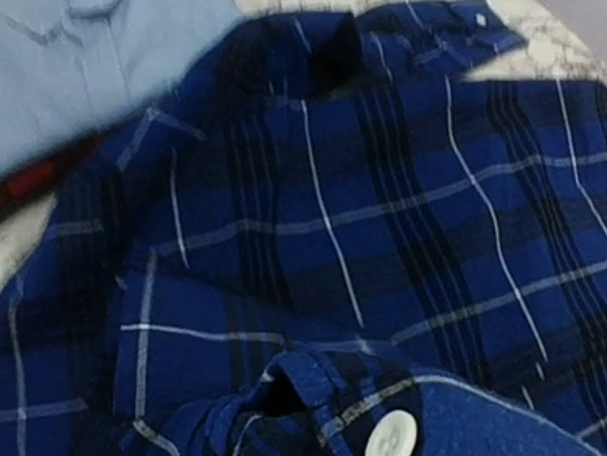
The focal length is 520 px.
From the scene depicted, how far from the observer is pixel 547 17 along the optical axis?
586mm

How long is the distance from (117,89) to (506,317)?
329 mm

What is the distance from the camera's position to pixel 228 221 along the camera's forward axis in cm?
37.4

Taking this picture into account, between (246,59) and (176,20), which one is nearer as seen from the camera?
(246,59)

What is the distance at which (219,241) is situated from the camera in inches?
14.51

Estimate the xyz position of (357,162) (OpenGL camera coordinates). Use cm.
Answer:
(4.3, 5.3, -41.3)

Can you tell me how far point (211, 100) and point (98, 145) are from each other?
93 mm

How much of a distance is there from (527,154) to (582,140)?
70mm

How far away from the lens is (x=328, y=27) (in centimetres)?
38.3

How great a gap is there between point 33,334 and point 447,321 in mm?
289

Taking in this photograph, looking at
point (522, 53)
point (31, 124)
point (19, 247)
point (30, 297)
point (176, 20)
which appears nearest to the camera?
point (30, 297)

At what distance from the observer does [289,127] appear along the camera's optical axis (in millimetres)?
409

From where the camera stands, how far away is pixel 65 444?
0.297 metres

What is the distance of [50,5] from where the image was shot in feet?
1.336

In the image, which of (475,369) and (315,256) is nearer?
(475,369)

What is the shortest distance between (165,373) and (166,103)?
0.597 feet

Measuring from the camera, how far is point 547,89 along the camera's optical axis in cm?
44.2

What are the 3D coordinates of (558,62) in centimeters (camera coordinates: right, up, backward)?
(28.9, 19.6, -53.5)

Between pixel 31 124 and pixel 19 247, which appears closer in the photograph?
pixel 31 124

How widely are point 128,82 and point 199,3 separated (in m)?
0.117

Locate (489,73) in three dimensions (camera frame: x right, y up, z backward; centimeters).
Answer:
(19.2, 16.5, -51.1)

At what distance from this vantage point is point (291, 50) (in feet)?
1.297

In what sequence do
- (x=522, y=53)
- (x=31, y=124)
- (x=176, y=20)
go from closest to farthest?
(x=31, y=124)
(x=176, y=20)
(x=522, y=53)
